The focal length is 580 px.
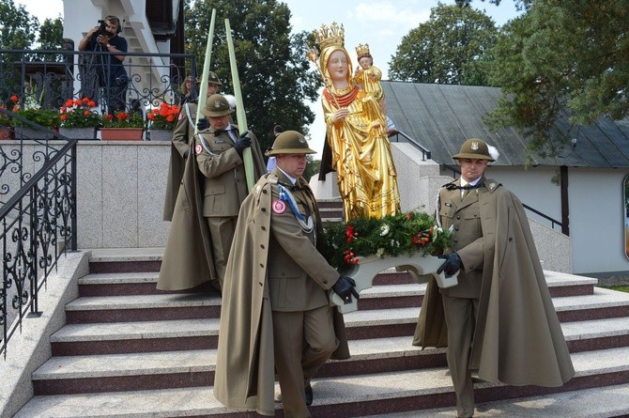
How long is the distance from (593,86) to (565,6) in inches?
66.0

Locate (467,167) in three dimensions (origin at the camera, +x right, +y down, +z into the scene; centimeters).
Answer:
(127, -34, 476)

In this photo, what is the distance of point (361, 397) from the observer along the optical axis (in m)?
4.61

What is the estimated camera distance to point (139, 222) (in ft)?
27.4

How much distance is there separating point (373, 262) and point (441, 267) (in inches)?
21.1

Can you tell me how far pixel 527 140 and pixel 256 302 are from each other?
15639mm

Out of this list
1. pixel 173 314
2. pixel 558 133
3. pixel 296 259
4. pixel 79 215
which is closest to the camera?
pixel 296 259

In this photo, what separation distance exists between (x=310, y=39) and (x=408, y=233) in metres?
28.1

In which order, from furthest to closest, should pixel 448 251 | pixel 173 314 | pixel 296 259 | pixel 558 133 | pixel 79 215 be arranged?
pixel 558 133
pixel 79 215
pixel 173 314
pixel 448 251
pixel 296 259

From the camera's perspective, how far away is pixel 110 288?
6121mm

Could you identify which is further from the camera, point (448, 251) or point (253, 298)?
point (448, 251)

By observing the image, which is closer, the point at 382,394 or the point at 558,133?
the point at 382,394

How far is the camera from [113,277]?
6250 millimetres

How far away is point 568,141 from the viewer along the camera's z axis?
17406mm

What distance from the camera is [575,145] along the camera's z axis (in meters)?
18.1

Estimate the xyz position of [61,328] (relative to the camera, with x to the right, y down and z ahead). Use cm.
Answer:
(-238, 112, 541)

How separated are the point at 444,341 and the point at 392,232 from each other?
56.2 inches

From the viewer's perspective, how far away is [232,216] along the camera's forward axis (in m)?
5.70

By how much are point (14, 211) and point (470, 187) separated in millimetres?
6245

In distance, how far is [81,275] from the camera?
246 inches

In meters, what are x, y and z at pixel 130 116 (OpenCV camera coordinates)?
(-2.78, -1.39, 8.73)

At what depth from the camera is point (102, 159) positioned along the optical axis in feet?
27.0

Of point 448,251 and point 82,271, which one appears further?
point 82,271
